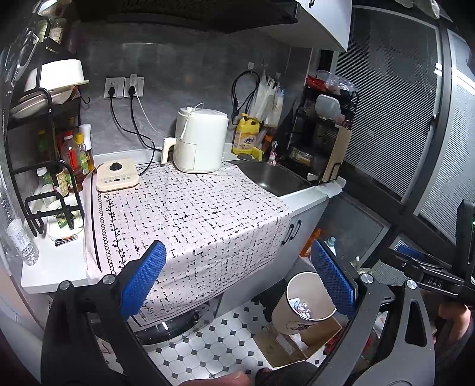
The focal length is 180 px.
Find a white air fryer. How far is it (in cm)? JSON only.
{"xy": [200, 139], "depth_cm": 67.1}
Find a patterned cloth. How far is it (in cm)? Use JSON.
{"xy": [190, 220], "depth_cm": 50.7}
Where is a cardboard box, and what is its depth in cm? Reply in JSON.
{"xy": [297, 341], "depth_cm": 59.8}
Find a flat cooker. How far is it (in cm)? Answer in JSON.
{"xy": [117, 175], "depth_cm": 57.3}
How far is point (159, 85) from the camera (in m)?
0.65
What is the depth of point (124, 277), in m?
0.07
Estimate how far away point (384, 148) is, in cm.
76.3
